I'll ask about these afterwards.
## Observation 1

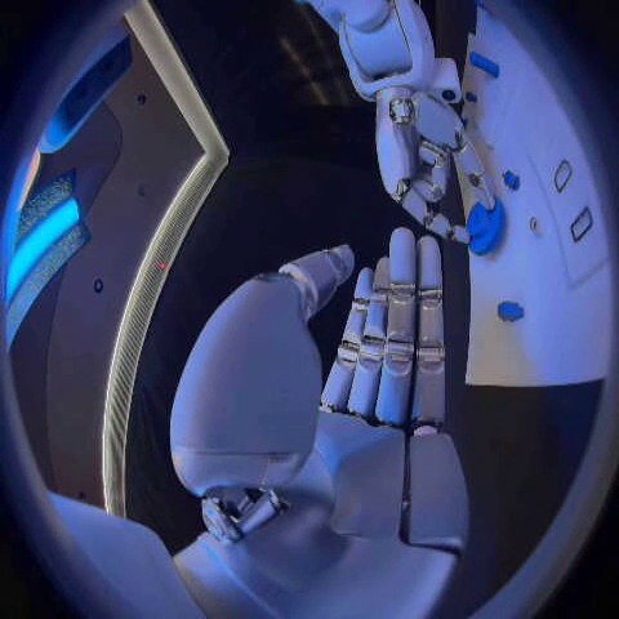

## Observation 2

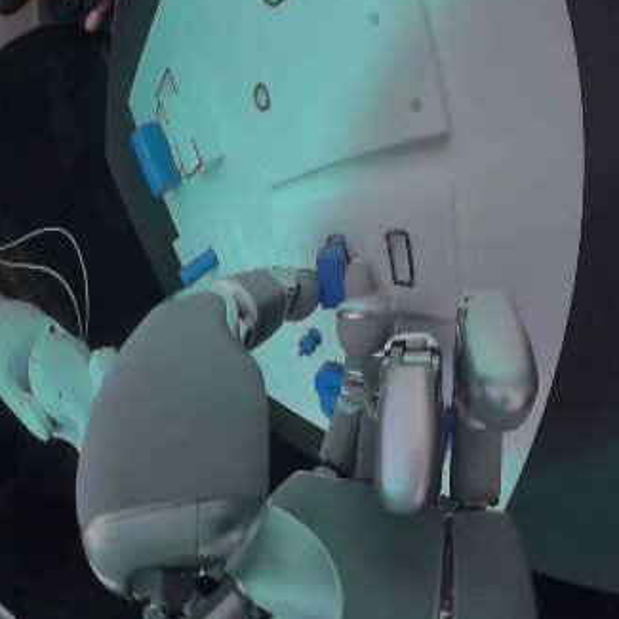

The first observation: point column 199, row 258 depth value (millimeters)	1036
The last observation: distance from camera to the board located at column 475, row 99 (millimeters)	69
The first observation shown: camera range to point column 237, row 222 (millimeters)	1016
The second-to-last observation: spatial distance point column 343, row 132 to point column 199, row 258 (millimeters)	1219
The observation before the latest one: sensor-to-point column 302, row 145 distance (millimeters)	1068
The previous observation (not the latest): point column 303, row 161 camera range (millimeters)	1000
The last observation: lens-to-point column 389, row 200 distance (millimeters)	109
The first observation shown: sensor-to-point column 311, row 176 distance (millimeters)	928
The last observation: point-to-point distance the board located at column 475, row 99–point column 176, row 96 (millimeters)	186
